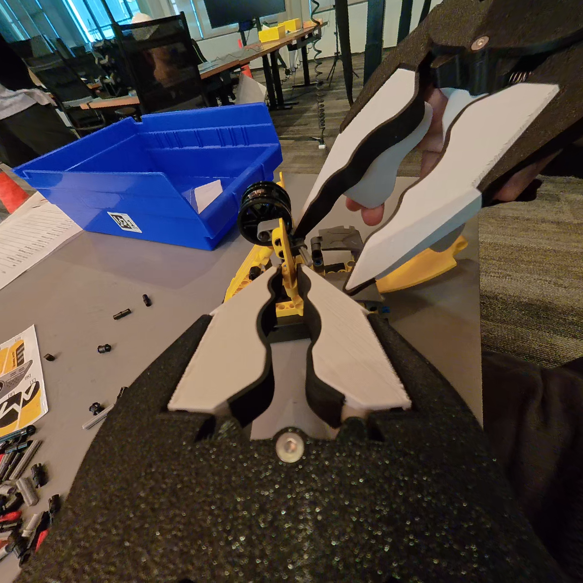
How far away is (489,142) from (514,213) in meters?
1.739

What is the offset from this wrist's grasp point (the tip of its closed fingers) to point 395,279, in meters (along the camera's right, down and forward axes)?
(0.079, 0.006, 0.032)

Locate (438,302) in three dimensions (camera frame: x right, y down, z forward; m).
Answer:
(0.124, 0.009, 0.207)

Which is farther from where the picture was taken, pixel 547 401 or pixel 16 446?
pixel 547 401

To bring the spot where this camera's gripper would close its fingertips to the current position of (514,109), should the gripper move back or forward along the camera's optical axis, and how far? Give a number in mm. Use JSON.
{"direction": "back", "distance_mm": 62}

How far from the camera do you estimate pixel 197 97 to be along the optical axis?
1736 mm

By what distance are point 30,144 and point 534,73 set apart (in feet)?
6.276

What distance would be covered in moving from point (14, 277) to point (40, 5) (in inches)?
304.08

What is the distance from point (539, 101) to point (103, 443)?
0.169m

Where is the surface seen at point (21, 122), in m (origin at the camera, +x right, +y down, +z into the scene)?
(-1.289, -0.804, 1.166)

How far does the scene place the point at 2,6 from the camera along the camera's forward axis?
4.268 metres

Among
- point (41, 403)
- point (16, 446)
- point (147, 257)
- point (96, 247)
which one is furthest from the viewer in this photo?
point (96, 247)

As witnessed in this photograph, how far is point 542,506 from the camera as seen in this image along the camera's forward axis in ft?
0.594

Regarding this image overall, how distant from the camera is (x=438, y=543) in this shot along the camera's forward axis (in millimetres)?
40

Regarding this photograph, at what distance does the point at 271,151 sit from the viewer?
0.354 meters

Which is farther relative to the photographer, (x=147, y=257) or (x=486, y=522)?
(x=147, y=257)

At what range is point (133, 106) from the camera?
1.673 metres

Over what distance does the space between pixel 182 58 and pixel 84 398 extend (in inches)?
82.61

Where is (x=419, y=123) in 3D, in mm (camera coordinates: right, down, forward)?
(67, -88, 128)

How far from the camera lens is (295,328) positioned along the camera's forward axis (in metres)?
0.186

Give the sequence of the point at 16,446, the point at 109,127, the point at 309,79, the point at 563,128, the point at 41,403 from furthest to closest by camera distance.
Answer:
1. the point at 309,79
2. the point at 109,127
3. the point at 41,403
4. the point at 16,446
5. the point at 563,128

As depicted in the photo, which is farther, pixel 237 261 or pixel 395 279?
pixel 237 261

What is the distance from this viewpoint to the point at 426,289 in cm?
21.7

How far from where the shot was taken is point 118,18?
474.3 cm

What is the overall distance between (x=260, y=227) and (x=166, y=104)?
2056 mm

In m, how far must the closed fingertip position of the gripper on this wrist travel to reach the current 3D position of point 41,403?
0.241

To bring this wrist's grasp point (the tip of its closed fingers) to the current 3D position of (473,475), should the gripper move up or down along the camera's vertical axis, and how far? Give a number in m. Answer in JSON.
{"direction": "down", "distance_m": 0.053}
